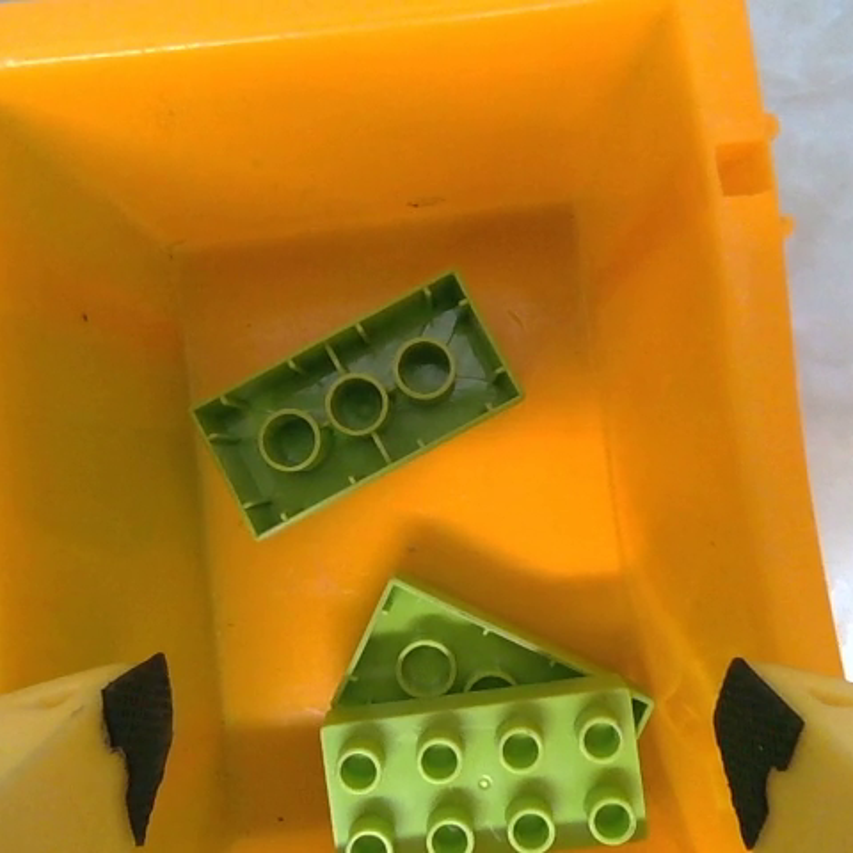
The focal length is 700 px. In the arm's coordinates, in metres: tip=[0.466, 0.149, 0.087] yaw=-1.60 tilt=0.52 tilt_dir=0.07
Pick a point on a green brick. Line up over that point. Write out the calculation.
Green brick: pixel (407, 377)
Where the gripper would land: (455, 609)
Offset right in the picture: about -0.011 m
Offset up in the picture: about 0.053 m
Picture right, in the arm's axes = (cos(yaw), sin(yaw)) = (cos(-1.60), sin(-1.60)) = (-0.029, -1.000)
Picture up, in the arm's axes = (-sin(yaw), cos(yaw)) = (1.000, -0.029)
Move = offset right * picture right + offset up * picture up = -0.011 * (-0.029, -1.000) + 0.053 * (1.000, -0.029) = (0.053, 0.009) m
Target = tip + move = (0.466, 0.149) + (0.053, 0.009) = (0.519, 0.158) m
Length of the move = sqrt(0.053^2 + 0.009^2) = 0.054 m
Lined up already (within 0.02 m)? 0.054 >= 0.02, so no
